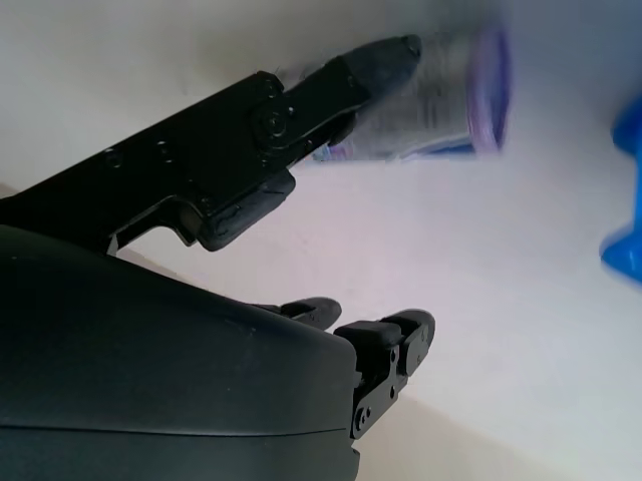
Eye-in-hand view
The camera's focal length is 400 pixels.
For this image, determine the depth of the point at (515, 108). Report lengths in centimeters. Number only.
17.7
